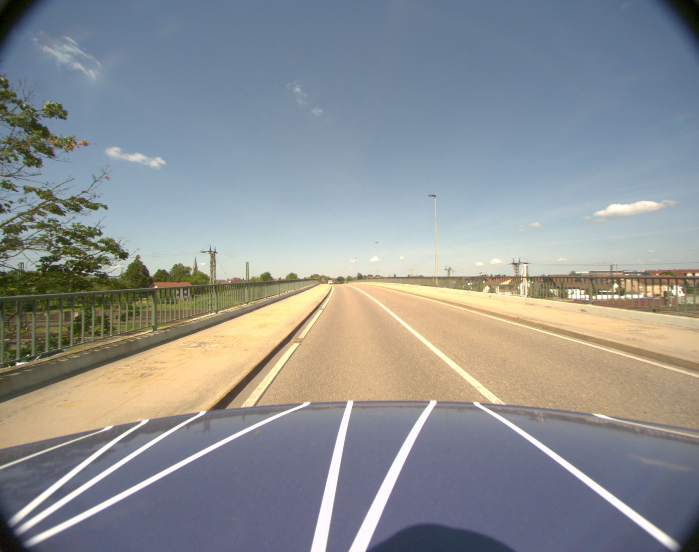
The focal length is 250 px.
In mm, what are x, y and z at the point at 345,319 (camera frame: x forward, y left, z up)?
(9289, 225, -1555)

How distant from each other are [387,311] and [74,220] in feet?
33.1

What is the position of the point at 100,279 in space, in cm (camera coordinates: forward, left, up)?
(646, 659, -1)

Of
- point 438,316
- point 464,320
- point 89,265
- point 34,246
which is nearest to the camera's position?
point 34,246

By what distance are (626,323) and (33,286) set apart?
15299 millimetres

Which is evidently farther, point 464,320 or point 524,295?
point 524,295

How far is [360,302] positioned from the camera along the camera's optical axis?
1494 cm

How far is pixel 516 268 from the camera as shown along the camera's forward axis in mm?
35916

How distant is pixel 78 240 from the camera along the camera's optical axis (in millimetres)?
5686

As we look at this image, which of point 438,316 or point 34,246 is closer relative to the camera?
point 34,246

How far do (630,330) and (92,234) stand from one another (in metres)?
13.4

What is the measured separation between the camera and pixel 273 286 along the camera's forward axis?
1382 cm

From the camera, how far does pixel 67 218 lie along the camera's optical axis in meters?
6.30

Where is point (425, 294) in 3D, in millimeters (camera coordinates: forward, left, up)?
(17870, -5426, -1134)

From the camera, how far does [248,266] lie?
4823cm

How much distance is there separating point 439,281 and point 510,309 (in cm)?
1074

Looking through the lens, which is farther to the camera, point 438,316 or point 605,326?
point 438,316

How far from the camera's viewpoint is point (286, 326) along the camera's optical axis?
7601 millimetres

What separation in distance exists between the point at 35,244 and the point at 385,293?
1971cm

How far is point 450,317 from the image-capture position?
30.2 feet

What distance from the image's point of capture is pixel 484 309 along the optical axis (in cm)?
992

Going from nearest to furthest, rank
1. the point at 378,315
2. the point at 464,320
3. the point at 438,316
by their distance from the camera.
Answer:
1. the point at 464,320
2. the point at 438,316
3. the point at 378,315

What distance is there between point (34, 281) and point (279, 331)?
5.77 m
